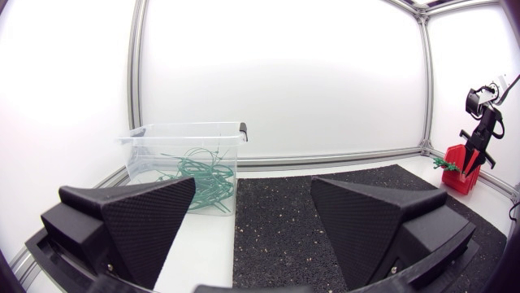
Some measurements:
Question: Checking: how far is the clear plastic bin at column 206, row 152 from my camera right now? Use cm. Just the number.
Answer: 31

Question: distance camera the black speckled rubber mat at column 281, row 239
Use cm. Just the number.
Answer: 27

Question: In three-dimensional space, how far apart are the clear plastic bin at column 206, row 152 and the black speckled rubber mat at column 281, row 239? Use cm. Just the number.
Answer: 20

